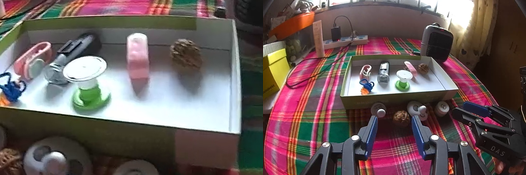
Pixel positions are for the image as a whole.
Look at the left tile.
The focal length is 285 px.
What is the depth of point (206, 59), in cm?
26.0
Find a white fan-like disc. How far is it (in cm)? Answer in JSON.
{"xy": [53, 164], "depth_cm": 16.6}
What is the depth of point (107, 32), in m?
0.29
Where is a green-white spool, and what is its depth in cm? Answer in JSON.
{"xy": [89, 84], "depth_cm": 22.1}
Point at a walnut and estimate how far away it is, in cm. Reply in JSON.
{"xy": [186, 53], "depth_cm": 23.1}
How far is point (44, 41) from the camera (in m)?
0.32
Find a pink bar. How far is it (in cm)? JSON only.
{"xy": [137, 56], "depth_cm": 23.9}
